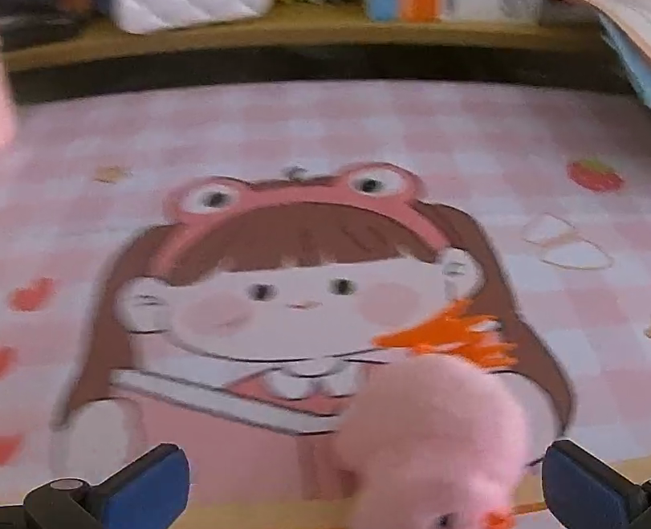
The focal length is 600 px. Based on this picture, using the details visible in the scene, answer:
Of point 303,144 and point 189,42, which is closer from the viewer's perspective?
point 303,144

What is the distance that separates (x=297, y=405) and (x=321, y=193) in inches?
5.68

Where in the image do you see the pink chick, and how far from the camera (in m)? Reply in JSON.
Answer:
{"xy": [431, 474], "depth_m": 0.151}

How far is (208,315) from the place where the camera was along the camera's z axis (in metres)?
0.262

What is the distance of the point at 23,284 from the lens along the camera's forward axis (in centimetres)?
28.1

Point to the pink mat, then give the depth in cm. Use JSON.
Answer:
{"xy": [648, 266], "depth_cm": 28.3}

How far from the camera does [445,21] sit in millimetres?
459

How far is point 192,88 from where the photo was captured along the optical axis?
45.3 cm

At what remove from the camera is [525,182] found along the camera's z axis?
34.1cm

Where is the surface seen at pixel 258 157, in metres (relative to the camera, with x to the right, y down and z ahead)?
(-0.042, -0.066, 0.365)

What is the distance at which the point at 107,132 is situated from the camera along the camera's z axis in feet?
1.317

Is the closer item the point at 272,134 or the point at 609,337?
the point at 609,337

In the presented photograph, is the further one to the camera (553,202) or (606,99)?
(606,99)

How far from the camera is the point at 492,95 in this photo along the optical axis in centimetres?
44.0

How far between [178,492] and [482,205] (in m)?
0.246

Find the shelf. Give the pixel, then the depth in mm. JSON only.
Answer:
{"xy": [286, 25], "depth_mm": 453}

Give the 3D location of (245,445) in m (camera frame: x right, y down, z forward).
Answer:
(-0.030, 0.065, 0.210)

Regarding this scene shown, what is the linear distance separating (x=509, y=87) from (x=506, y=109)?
0.045 meters

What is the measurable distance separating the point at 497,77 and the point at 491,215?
0.230m

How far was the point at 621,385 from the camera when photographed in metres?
0.225

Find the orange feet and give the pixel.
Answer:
(447, 338)
